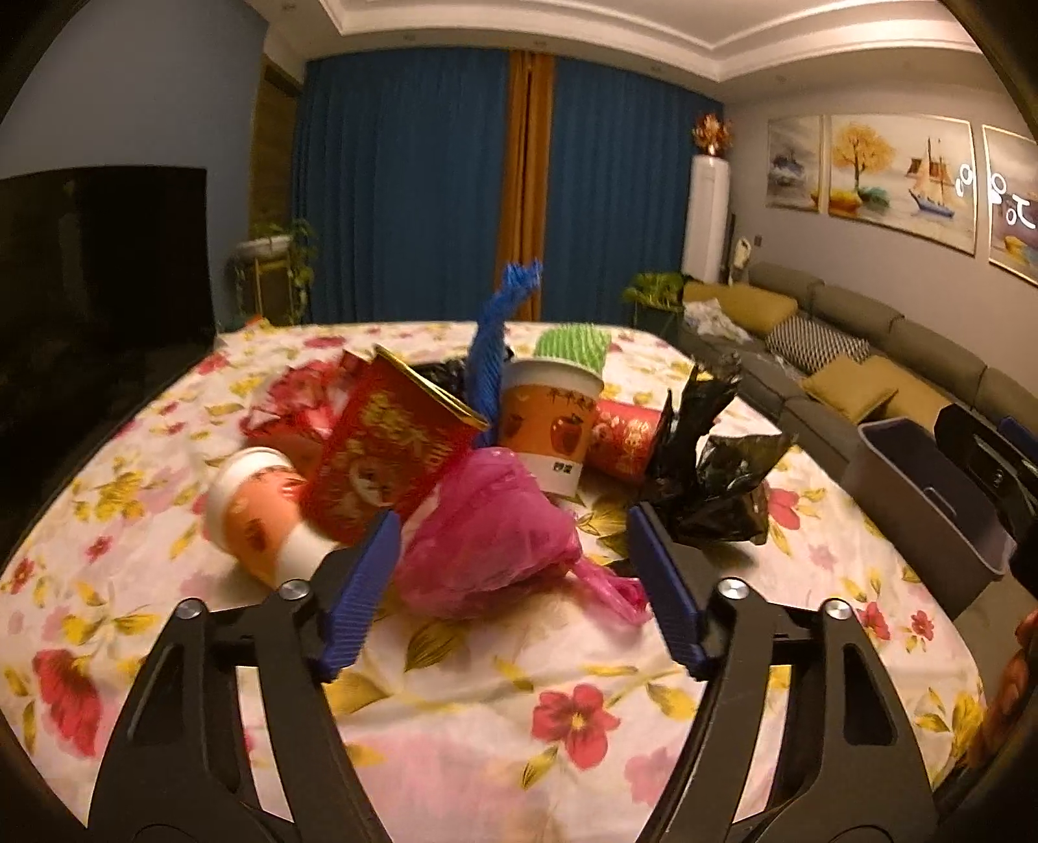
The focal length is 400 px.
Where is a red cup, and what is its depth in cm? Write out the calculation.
Location: (623, 435)
Opposite edges: (614, 478), (630, 404)
Size in pixels = √((630 − 614)² + (478 − 404)²) = 76 px
True size ≈ 5.7 cm
Distance = focal length × true size ÷ size in pixels = 400 × 5.7 ÷ 76 = 30.0 cm
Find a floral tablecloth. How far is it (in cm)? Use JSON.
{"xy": [494, 712], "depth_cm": 14.0}
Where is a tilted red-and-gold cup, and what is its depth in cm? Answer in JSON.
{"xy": [382, 454], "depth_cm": 16.7}
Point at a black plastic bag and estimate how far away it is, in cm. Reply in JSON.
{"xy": [707, 480], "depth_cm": 20.2}
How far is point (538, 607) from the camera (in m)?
0.198
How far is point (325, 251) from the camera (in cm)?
269.2
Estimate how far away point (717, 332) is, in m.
2.080
